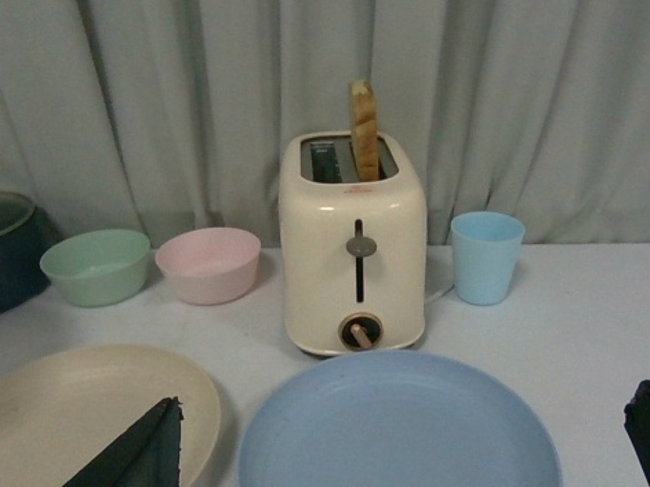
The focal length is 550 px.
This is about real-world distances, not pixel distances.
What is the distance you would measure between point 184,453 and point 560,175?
53.3 centimetres

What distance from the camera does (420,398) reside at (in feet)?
1.51

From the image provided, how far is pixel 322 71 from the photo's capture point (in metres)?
0.61

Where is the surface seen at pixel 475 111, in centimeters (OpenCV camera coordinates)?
(17.0, -14.9, 62.8)

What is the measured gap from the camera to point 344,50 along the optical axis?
601mm

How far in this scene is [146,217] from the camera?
0.72m

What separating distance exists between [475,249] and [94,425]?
0.40m

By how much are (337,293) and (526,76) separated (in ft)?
1.08

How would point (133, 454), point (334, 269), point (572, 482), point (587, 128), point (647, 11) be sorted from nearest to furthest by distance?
point (133, 454)
point (572, 482)
point (334, 269)
point (647, 11)
point (587, 128)

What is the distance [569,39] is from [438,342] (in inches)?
13.95

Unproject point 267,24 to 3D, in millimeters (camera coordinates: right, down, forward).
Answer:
(-60, -229, 591)

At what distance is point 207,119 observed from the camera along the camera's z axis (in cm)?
64.8

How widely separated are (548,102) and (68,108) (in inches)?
21.22

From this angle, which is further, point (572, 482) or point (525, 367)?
point (525, 367)

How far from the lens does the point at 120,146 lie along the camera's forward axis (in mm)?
669

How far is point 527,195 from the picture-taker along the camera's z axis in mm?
686

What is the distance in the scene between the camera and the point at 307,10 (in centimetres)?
57.9

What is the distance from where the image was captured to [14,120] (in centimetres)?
63.7

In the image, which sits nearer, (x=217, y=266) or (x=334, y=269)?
(x=334, y=269)

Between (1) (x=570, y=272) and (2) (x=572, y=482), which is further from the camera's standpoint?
(1) (x=570, y=272)

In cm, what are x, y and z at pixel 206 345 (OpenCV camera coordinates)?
(-12.0, 10.4, 55.5)

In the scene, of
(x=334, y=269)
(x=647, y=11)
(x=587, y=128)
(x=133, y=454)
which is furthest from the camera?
(x=587, y=128)

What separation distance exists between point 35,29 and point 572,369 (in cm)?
63.7
